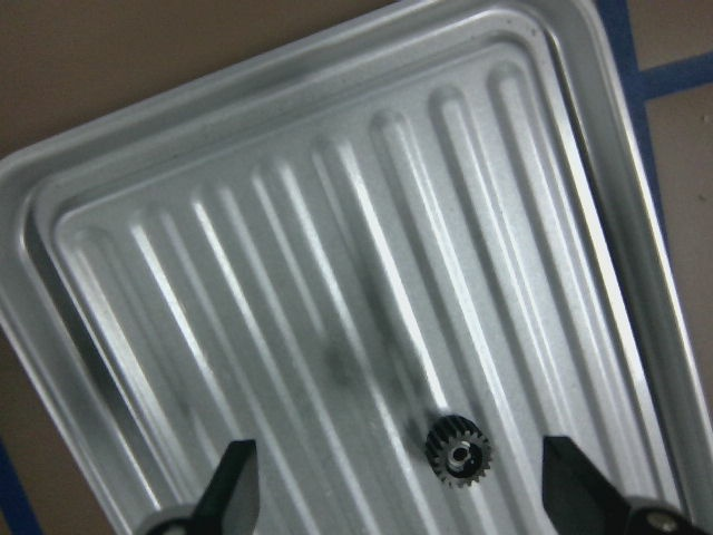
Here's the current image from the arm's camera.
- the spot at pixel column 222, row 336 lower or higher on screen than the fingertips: Higher.
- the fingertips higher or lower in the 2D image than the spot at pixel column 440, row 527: Higher.
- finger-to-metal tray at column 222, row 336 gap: 7.0 cm.
